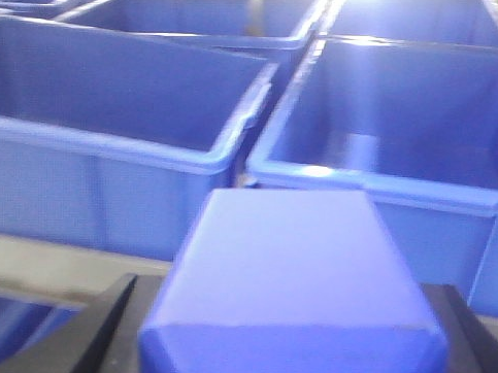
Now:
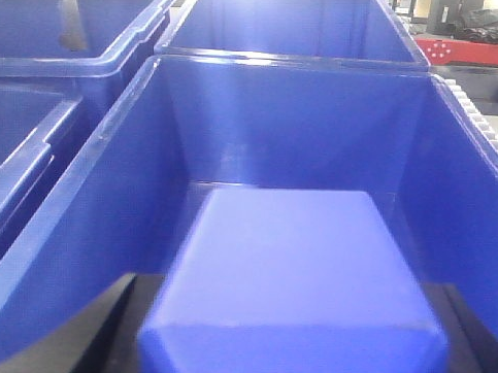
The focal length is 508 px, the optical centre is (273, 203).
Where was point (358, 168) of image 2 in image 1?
[458, 127]
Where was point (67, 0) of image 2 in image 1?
[253, 1]
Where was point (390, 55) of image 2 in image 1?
[490, 42]
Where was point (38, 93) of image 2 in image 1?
[251, 58]
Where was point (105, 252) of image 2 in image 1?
[295, 150]
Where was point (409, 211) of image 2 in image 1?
[496, 159]
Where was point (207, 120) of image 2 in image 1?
[349, 86]
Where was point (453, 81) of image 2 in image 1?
out of view
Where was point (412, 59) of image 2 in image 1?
out of view
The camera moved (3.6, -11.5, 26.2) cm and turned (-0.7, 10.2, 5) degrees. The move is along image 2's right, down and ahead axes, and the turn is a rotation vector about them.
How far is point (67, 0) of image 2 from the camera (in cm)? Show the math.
Match in image 1: (253, 1)
Lens distortion: small
Corrected for the turn = (253, 1) rotated by (0.7, -10.2, -5) degrees = (142, -5)
Parallax in x = 142 − 67 = 75 px
Pixels from centre = 142 − 273 = -131 px
Depth = (focal length × move right − pixels from centre × move ahead) ÷ parallax = (508 × 3.6 − (-131) × 26.2) ÷ 75 = (1828.8 − (-3432.2)) ÷ 75 = 5261 ÷ 75 = 70.1 cm
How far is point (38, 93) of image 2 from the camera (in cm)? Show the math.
Match in image 1: (251, 58)
Lens distortion: small
Corrected for the turn = (251, 58) rotated by (0.7, -10.2, -5) degrees = (145, 54)
Parallax in x = 145 − 38 = 107 px
Pixels from centre = 145 − 273 = -128 px
Depth = (focal length × move right − pixels from centre × move ahead) ÷ parallax = (508 × 3.6 − (-128) × 26.2) ÷ 107 = (1828.8 − (-3353.6)) ÷ 107 = 5182.4 ÷ 107 = 48.4 cm
